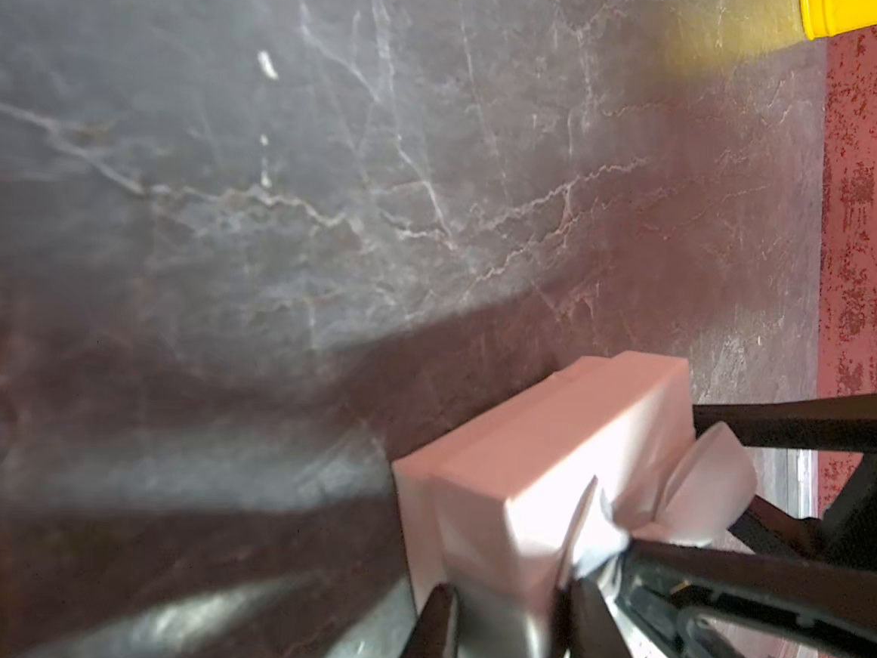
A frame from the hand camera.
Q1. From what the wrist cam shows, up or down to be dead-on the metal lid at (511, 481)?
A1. not in view

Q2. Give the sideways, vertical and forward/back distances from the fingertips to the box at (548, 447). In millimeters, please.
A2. 6 right / 24 up / 14 forward

